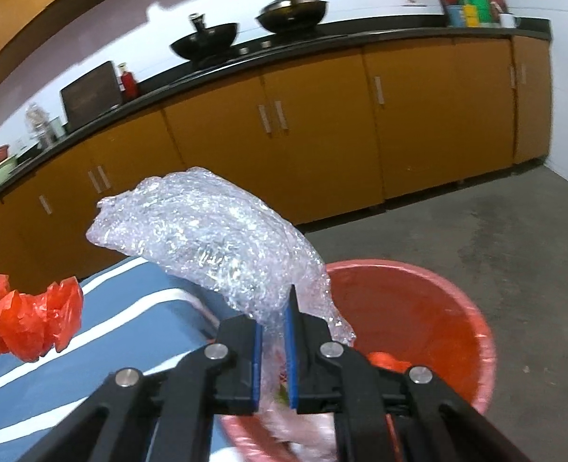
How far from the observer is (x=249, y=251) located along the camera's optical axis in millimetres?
122

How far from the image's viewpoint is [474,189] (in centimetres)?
118.8

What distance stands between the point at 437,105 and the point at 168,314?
1.161 meters

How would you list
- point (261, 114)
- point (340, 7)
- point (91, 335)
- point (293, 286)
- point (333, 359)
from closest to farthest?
1. point (333, 359)
2. point (293, 286)
3. point (91, 335)
4. point (261, 114)
5. point (340, 7)

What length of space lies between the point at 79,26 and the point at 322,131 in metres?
1.564

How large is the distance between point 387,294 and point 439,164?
1.009 m

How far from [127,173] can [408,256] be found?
3.752ft

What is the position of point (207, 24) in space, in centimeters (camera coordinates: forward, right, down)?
(118.4, -38.5, -106.4)

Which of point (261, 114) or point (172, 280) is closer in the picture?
point (172, 280)

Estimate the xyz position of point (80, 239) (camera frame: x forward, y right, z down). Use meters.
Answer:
(1.185, -1.007, 0.048)

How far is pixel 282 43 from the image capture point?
102.8 cm

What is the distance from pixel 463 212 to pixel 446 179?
6.93 inches

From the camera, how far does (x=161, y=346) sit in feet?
1.026

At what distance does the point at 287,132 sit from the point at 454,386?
95.1 centimetres

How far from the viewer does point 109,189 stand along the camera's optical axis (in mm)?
1063

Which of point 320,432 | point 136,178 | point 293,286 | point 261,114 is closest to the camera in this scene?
point 293,286

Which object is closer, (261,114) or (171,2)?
(261,114)

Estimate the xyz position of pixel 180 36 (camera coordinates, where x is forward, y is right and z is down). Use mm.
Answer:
(1201, -536, -1023)

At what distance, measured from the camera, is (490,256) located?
0.860 m

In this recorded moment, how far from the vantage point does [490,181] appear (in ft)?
3.916

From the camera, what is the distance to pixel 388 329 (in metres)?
0.379

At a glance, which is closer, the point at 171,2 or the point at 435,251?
the point at 435,251

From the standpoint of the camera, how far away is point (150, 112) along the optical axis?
918mm
